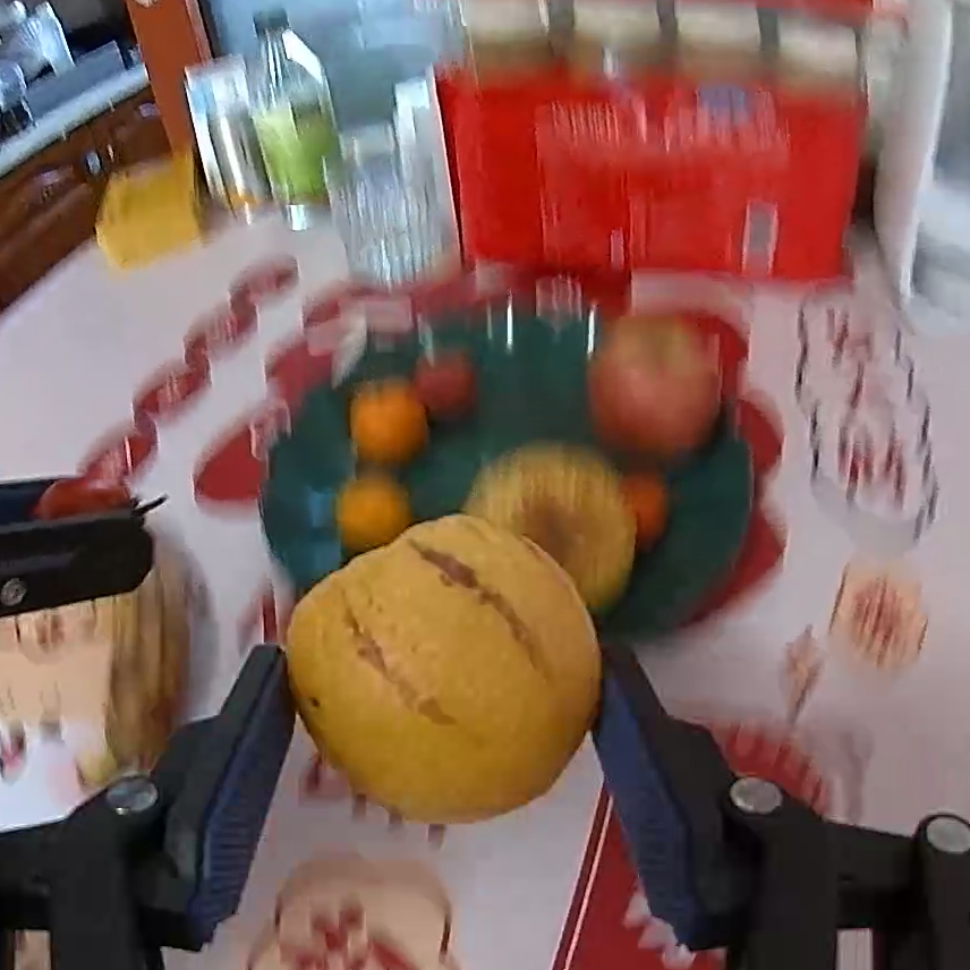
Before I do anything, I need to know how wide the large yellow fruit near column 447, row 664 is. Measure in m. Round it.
0.05 m
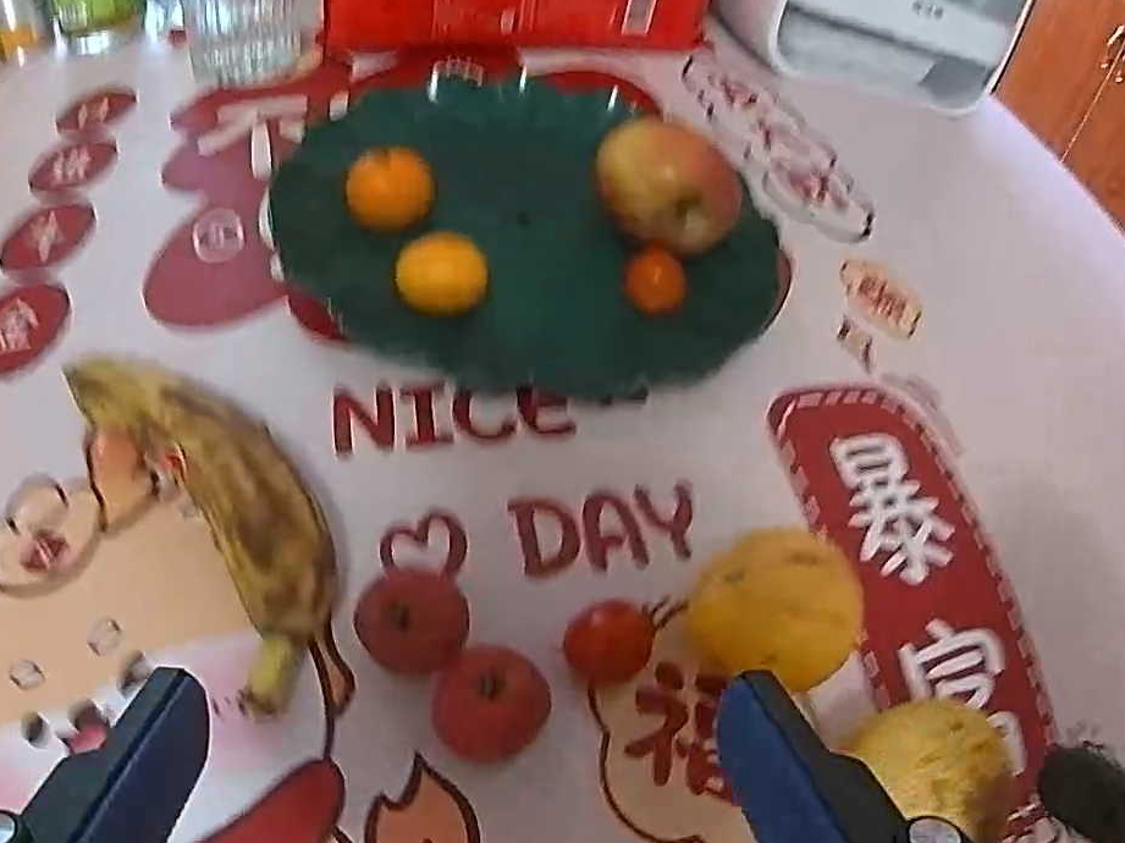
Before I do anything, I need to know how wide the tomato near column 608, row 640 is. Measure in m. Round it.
0.03 m
